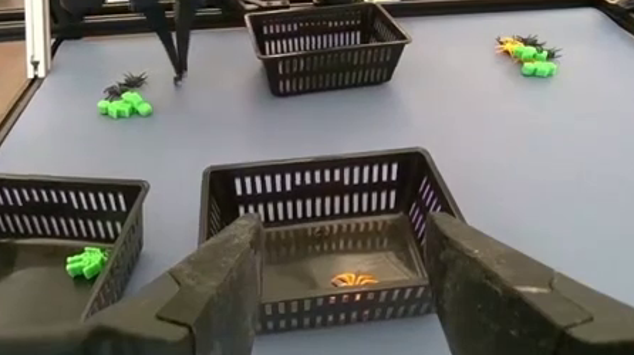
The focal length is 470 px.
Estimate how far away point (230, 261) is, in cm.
7.8
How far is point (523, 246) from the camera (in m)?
0.323
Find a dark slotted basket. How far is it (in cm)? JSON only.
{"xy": [344, 205], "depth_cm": 33.6}
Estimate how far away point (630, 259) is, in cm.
31.2
